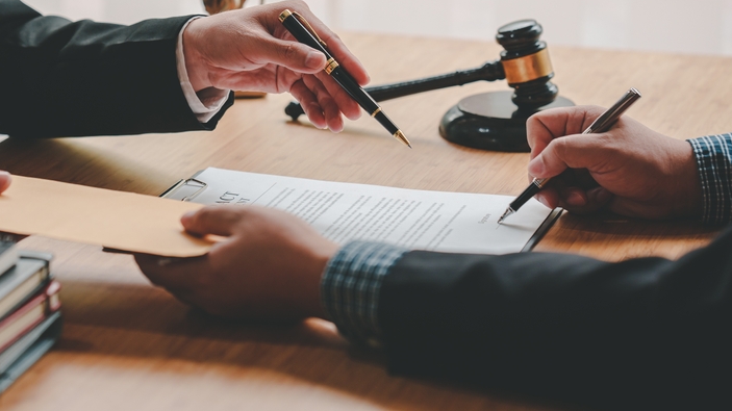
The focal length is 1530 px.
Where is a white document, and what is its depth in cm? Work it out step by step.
Location: (378, 212)
Edges: (172, 190), (540, 231)
Span in pixels = √((540 - 172)² + (231 - 190)²) = 370 px
Actual span ≈ 26.9 cm
Depth = focal length · actual span / span in pixels = 1530 · 26.9 / 370 = 111.2 cm
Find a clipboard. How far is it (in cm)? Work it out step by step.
Location: (198, 183)
Edges: (167, 189), (548, 230)
Span in pixels = √((548 - 167)² + (230 - 189)²) = 383 px
Actual span ≈ 29.0 cm
Depth = focal length · actual span / span in pixels = 1530 · 29.0 / 383 = 115.8 cm
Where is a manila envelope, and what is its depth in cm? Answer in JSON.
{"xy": [73, 215], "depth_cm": 103.3}
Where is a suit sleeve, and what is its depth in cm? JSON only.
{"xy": [19, 49], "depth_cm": 130.2}
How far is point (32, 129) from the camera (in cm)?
128.5
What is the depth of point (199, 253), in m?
0.97
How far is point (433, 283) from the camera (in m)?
0.93
